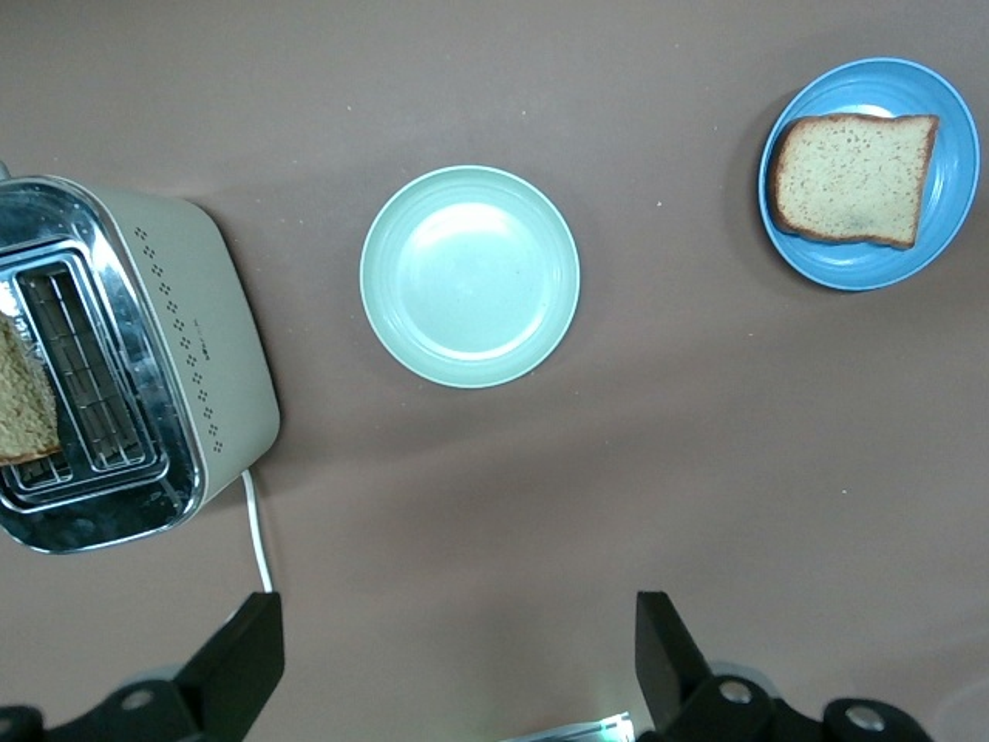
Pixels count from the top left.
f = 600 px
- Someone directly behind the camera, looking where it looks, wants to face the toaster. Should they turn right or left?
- Left.
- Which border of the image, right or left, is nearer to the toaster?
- Left.
